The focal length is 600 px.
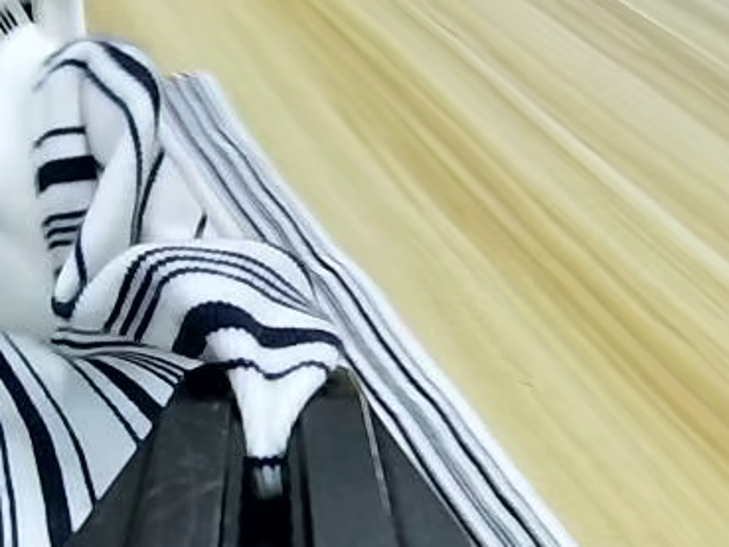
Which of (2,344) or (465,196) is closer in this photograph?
(2,344)

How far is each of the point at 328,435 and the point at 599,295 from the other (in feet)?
0.810

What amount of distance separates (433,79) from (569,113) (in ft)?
0.306

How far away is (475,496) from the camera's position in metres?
0.188

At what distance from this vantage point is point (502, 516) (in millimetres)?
186

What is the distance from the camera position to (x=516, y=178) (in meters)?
0.349

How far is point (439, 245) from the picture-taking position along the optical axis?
283mm

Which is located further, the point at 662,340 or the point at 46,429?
the point at 662,340

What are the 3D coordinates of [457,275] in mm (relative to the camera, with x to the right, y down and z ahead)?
(40, 1, 271)

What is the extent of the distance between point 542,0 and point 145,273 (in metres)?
0.601

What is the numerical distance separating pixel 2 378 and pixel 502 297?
0.644ft

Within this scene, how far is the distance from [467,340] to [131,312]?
6.81 inches

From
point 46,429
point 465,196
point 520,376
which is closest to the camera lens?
point 46,429

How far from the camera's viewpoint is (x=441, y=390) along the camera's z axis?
21.7 cm

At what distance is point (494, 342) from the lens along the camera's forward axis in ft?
0.806

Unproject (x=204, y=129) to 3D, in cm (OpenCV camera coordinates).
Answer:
(-8.0, -7.2, 29.9)

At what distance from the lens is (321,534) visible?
0.190 feet

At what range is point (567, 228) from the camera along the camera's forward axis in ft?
1.071

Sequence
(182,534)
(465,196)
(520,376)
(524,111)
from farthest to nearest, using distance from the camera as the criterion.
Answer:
(524,111)
(465,196)
(520,376)
(182,534)

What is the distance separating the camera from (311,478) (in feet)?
0.206

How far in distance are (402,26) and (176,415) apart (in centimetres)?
45.1

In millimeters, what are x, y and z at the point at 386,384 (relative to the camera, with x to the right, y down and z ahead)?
(8, 39, 211)

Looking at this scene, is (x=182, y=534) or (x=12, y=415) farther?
(x=12, y=415)
